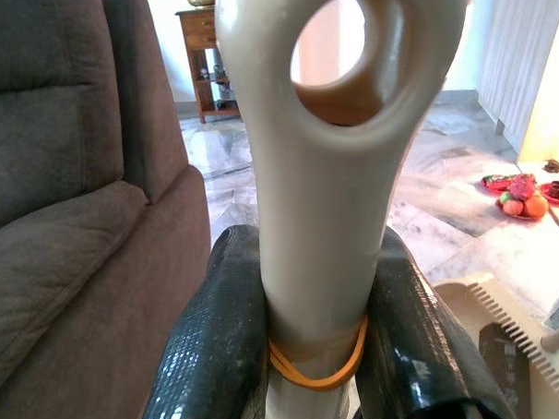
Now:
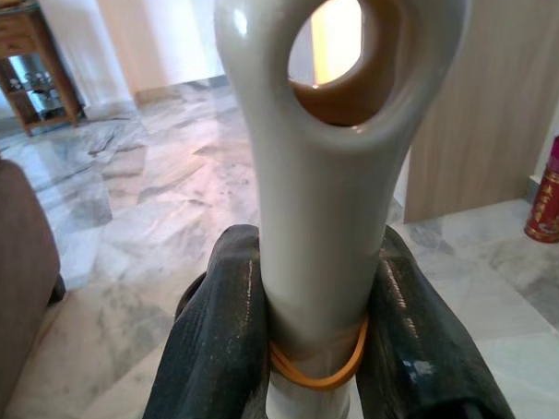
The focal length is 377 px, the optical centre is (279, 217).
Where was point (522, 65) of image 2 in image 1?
out of view
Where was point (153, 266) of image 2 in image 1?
hidden
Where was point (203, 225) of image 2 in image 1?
hidden
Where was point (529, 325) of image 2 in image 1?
out of view
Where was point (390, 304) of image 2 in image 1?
on the gripper
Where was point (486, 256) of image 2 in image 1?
out of view
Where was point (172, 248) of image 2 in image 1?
hidden
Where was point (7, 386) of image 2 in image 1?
[137, 413]
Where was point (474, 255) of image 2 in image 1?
out of view
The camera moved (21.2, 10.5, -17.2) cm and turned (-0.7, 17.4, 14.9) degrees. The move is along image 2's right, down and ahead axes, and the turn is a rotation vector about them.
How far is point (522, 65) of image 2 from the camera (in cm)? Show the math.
Same point in image 1: out of view, so can't triangulate
Depth ~ 99.0 cm
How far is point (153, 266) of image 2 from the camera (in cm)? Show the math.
Same point in image 1: hidden, so can't triangulate
Depth ~ 125.1 cm
